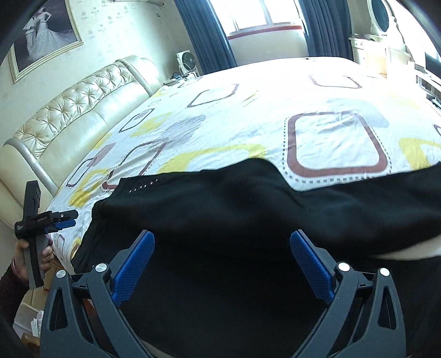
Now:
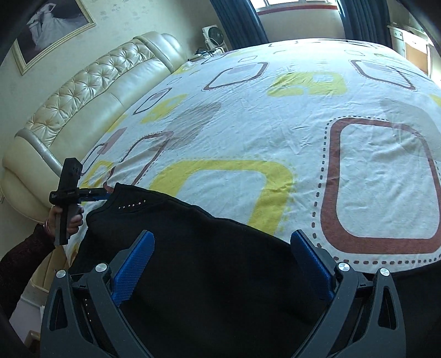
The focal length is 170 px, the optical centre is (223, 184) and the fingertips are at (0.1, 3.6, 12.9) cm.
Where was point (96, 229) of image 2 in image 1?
[109, 210]
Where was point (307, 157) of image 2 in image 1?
[273, 137]
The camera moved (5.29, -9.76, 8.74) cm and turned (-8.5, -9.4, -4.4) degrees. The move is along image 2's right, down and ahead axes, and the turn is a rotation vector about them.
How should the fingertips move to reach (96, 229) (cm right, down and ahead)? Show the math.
In image 1: (109, 210)
Lens distortion: too large to triangulate
Depth by eye ≈ 23.0 cm
Right of the camera ≈ -22.4 cm
Down from the camera ≈ 7.9 cm
Offset = (right, down, depth) - fingertips = (-22.4, 7.9, 23.0) - (0.1, 3.6, 12.9) = (-22.5, 4.3, 10.1) cm
Would closing now pinch that exact spot? no
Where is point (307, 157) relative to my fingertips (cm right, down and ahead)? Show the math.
In image 1: (273, 137)
Lens distortion: significant, but it mostly cancels in the depth
Without the rotation = (273, 137) rotated by (8.5, 9.4, 4.4) degrees = (314, 110)
Shift in y = 110 - 157 = -47 px
Pixels from centre = 110 - 184 = -74 px
Depth = (focal length × move down - pixels from centre × move ahead) / shift = (170 × (-9.76) - (-74) × 8.74) / (-47) = (-1659.2 - (-646.76)) / (-47) = -1012.44 / (-47) = 21.5 cm
Right of the camera ≈ 11.9 cm
Down from the camera ≈ -3.8 cm
Offset = (right, down, depth) - fingertips = (11.9, -3.8, 21.5) - (0.1, 3.6, 12.9) = (11.8, -7.4, 8.6) cm
Would closing now pinch that exact spot? no
